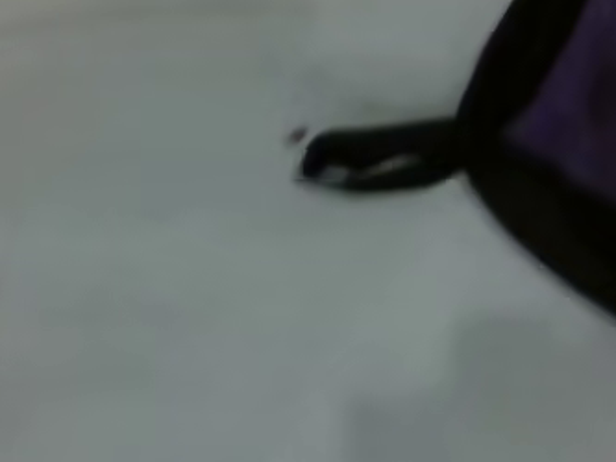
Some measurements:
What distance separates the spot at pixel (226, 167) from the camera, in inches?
around 11.5in
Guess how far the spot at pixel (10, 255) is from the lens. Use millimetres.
around 299mm
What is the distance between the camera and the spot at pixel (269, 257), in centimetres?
around 28.9cm
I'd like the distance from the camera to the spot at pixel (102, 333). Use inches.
around 11.6in
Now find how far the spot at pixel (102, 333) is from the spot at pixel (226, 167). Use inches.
around 2.2in
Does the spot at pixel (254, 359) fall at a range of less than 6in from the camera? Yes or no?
no
